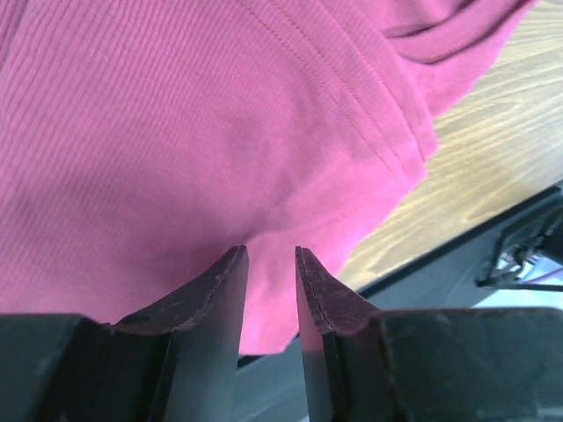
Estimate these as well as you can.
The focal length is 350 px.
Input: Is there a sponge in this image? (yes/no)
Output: No.
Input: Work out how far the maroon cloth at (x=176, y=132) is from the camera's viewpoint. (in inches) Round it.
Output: 4 inches.
